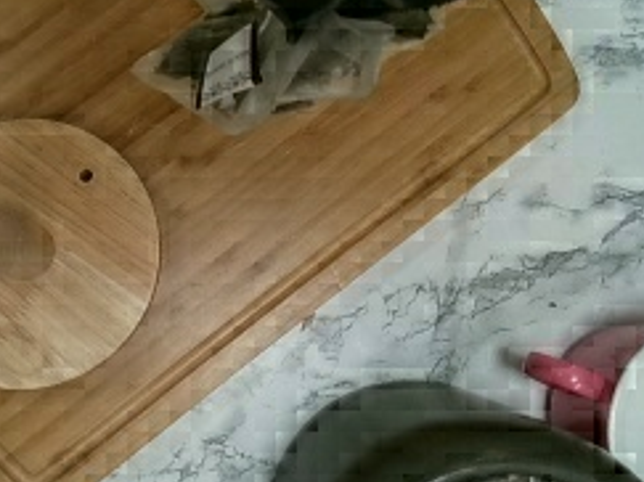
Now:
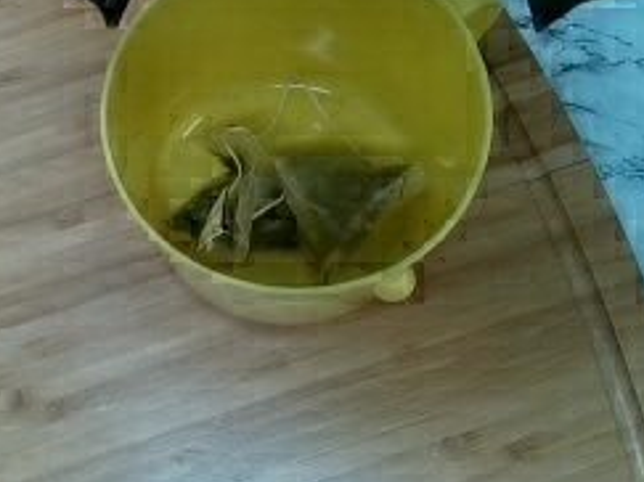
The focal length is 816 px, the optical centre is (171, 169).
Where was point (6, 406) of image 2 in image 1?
[179, 165]
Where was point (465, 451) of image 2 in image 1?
[443, 97]
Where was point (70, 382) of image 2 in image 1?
[210, 140]
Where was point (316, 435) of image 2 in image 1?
[361, 118]
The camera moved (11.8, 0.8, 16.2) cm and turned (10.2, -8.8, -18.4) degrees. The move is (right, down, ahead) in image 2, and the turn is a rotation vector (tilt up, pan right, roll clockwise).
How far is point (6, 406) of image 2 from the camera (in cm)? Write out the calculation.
Same point in image 1: (179, 165)
Lens distortion: small
Without the rotation = (179, 165) rotated by (-10.2, 8.8, 18.4) degrees = (282, 334)
Shift in x = 282 − 6 = 276 px
Pixels from centre = 282 − 171 = 111 px
Depth = (focal length × move right − pixels from centre × move ahead) / shift = (816 × 11.8 − 111 × 16.2) / 276 = (9628.8 − 1798.2) / 276 = 7830.6 / 276 = 28.4 cm
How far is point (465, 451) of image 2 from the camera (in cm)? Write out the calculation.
Same point in image 1: (443, 97)
Lens distortion: small
Without the rotation = (443, 97) rotated by (-10.2, 8.8, 18.4) degrees = (578, 358)
Shift in x = 578 − 465 = 113 px
Pixels from centre = 578 − 171 = 407 px
Depth = (focal length × move right − pixels from centre × move ahead) / shift = (816 × 11.8 − 407 × 16.2) / 113 = (9628.8 − 6593.4) / 113 = 3035.4 / 113 = 26.9 cm
